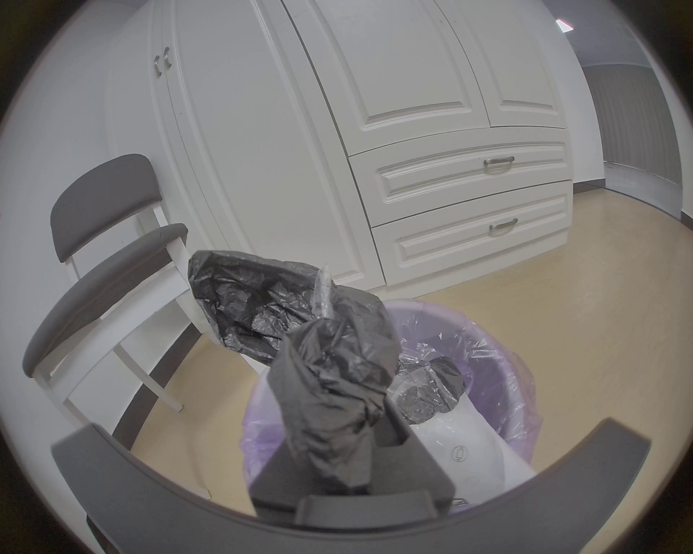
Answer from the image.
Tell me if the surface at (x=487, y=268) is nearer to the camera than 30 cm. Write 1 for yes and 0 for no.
0

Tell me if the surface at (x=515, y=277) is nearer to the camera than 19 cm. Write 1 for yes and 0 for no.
0

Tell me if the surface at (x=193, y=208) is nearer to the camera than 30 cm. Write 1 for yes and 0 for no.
0

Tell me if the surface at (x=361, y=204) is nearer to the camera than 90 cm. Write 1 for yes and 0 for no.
1

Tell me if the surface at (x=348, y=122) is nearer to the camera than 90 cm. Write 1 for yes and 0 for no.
1

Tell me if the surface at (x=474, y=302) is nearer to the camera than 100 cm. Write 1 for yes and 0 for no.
1

